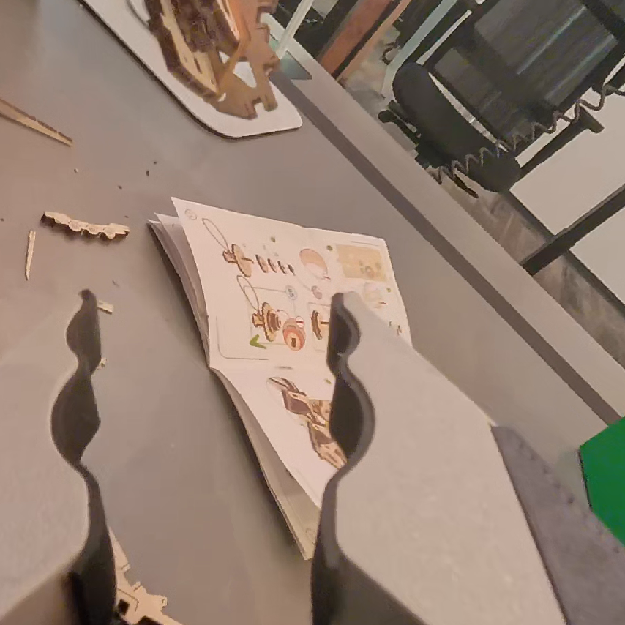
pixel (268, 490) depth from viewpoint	0.227m
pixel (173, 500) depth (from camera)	0.193m
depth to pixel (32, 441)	0.080m
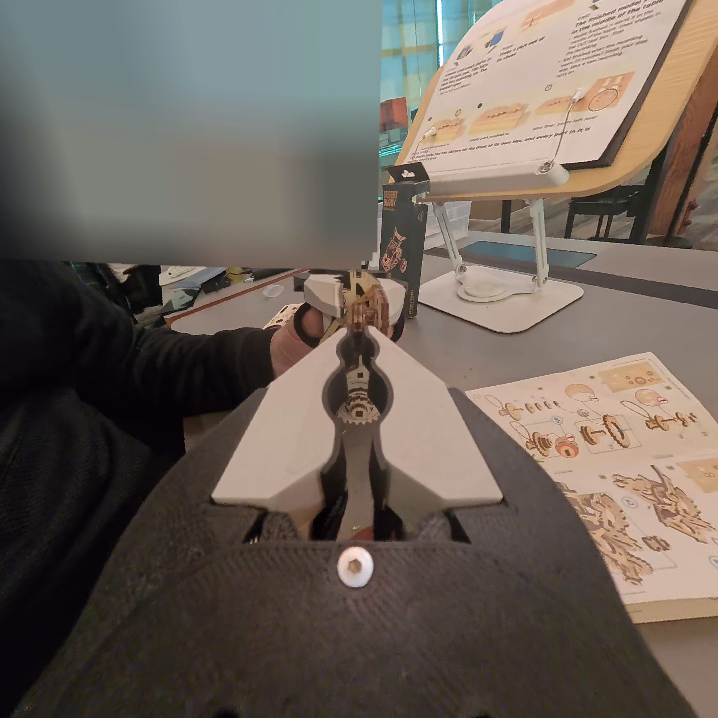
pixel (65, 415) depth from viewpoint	0.231m
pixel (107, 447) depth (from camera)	0.244m
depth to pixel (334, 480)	0.071m
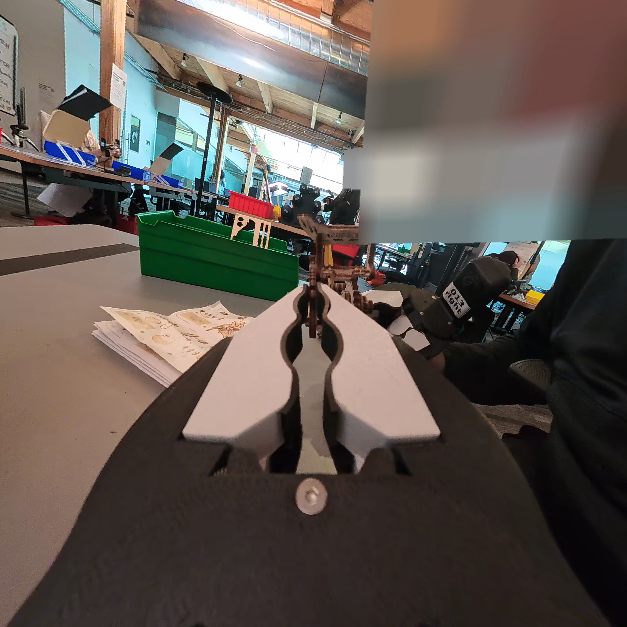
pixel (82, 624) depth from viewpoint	0.036m
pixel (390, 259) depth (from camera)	4.639m
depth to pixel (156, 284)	0.454m
